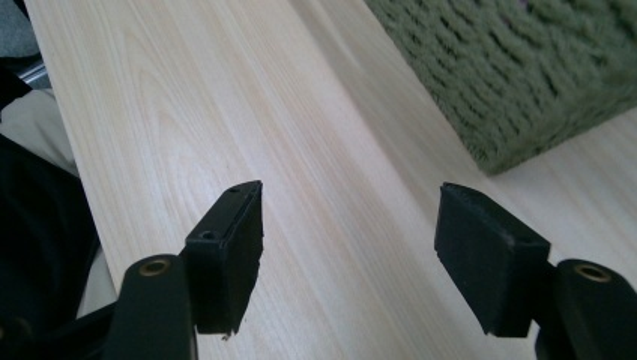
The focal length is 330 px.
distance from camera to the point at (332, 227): 18.7 cm
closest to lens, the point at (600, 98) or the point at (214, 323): The point at (214, 323)
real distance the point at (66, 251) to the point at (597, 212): 40.2 cm
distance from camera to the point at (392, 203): 18.6 cm
